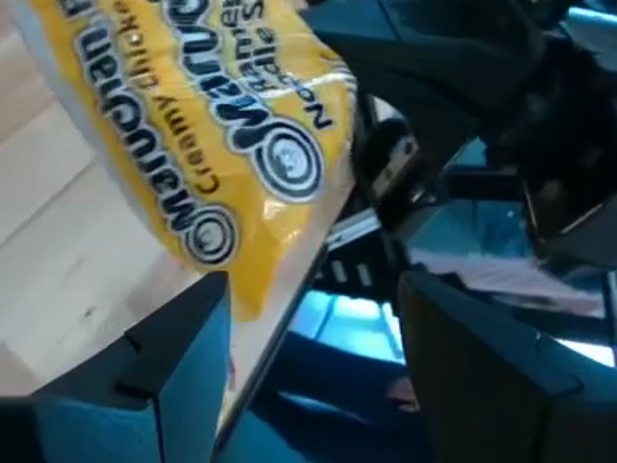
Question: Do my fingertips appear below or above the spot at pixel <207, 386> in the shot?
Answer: above

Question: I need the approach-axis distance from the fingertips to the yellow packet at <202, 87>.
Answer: 0.047 metres

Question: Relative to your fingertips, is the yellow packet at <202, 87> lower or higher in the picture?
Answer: higher

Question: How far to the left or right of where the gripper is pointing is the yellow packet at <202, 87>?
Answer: 0.028 metres to the left

